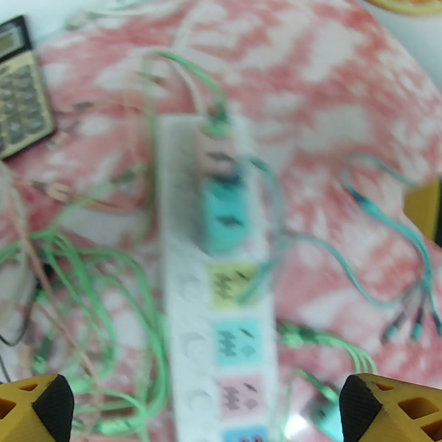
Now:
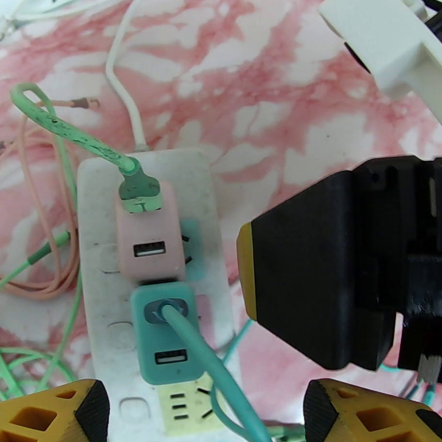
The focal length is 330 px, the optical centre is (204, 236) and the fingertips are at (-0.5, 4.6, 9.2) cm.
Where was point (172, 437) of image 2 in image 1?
[216, 312]
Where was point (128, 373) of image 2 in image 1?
[188, 258]
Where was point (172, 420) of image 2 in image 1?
[218, 298]
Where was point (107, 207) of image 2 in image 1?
[183, 147]
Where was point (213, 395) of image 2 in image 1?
[252, 282]
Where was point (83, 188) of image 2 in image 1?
[162, 133]
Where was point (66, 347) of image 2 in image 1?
[135, 250]
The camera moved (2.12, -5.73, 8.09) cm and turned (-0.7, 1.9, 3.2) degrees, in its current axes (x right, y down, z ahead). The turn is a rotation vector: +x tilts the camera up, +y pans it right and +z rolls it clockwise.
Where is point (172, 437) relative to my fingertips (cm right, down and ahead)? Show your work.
Same point in image 1: (216, 312)
Lens distortion: too large to triangulate
Estimated depth ≈ 15.0 cm
Right of the camera ≈ -1.7 cm
Down from the camera ≈ 10.8 cm
From the fingertips = (right, down, depth) - fingertips = (-1.7, 10.8, 15.0) - (-0.5, 4.6, 9.2) = (-1.2, 6.2, 5.8) cm
Is that point where the fingertips would close? no
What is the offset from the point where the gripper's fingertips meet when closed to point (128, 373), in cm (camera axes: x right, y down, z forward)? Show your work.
Same point in image 1: (188, 258)
Lens distortion: too large to triangulate
Estimated depth ≈ 15.5 cm
Right of the camera ≈ -3.9 cm
Down from the camera ≈ 7.1 cm
From the fingertips = (right, down, depth) - fingertips = (-3.9, 7.1, 15.5) - (-0.5, 4.6, 9.2) = (-3.4, 2.5, 6.3) cm
Is that point where the fingertips would close? no
